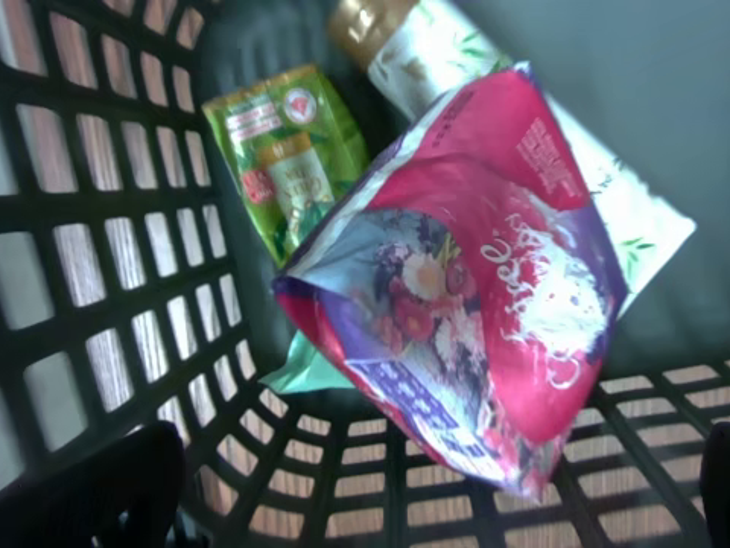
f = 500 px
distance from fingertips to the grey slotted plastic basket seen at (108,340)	0.126 m.
